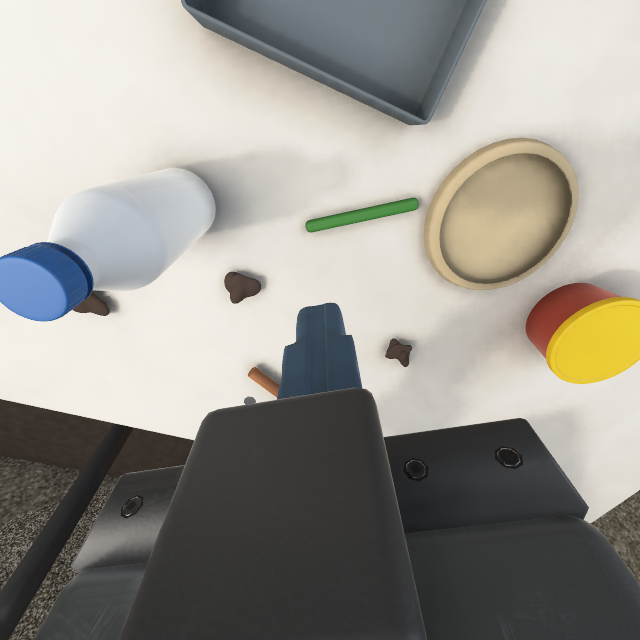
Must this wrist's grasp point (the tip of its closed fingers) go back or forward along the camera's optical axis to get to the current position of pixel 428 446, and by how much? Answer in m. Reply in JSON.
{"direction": "back", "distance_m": 0.091}

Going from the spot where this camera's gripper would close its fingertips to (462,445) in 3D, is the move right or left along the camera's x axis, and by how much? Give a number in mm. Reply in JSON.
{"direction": "right", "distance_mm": 28}

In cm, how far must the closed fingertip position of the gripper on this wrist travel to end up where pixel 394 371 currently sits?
32.0

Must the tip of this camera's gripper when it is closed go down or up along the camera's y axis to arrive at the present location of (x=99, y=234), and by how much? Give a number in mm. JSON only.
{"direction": "up", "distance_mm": 52}

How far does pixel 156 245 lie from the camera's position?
206mm

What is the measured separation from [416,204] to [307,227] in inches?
4.50

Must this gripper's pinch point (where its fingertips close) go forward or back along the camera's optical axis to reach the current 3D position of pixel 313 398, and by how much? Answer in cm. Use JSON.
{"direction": "back", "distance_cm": 10.3}

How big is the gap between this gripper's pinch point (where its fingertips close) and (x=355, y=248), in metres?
0.22

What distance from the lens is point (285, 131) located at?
11.81 inches

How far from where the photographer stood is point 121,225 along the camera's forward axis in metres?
0.19

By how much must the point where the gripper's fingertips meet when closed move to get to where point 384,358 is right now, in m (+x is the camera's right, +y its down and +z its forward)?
(0.088, 0.049, 0.282)

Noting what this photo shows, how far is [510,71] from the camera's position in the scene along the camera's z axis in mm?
282

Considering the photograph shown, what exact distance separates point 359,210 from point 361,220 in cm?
1.0

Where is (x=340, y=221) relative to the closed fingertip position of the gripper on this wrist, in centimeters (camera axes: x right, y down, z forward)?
(2.0, -10.7, 17.4)

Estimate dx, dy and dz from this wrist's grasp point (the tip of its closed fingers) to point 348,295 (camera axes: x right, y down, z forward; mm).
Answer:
(33, -34, 231)

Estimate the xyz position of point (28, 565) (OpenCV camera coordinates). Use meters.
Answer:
(-0.600, 0.505, 0.655)

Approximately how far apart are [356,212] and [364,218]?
10 millimetres

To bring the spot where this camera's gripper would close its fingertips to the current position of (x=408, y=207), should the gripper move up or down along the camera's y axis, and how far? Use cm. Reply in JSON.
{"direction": "up", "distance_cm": 12.0}

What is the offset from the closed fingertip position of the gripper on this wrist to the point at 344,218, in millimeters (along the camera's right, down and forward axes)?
(24, -110, 172)

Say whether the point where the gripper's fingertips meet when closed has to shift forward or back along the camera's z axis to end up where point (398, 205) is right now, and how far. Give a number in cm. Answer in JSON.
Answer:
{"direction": "forward", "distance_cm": 16.8}
